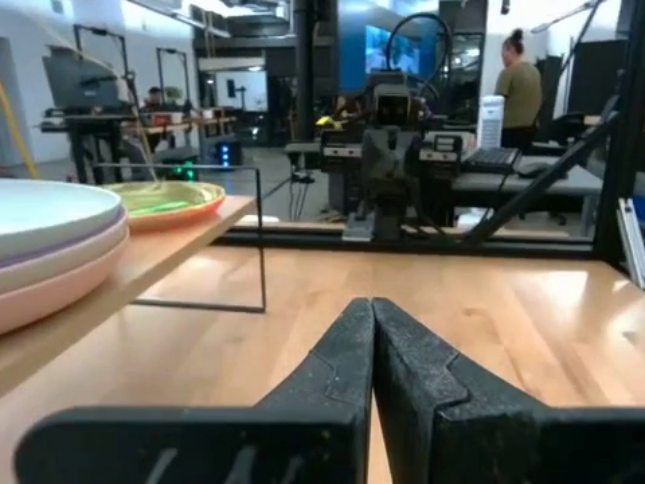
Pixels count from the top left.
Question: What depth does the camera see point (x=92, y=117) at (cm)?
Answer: It's 378.3 centimeters away.

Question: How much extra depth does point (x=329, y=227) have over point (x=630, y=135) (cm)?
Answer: Close to 18.9 centimeters.

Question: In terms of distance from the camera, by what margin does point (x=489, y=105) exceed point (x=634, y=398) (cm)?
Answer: Depth difference is 274.6 centimeters.

